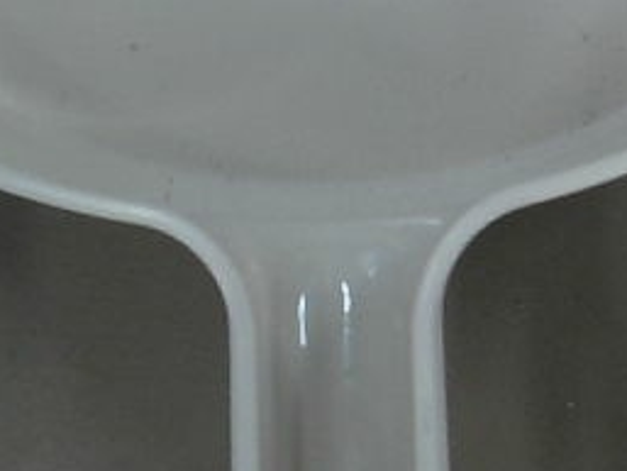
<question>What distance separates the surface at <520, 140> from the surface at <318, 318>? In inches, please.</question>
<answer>Roughly 3.0 in.</answer>
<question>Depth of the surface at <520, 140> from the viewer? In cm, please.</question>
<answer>Roughly 21.8 cm.</answer>
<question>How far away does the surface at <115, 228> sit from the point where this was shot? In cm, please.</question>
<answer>Roughly 23.9 cm.</answer>
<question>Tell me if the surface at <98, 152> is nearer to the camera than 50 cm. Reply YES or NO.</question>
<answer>YES.</answer>
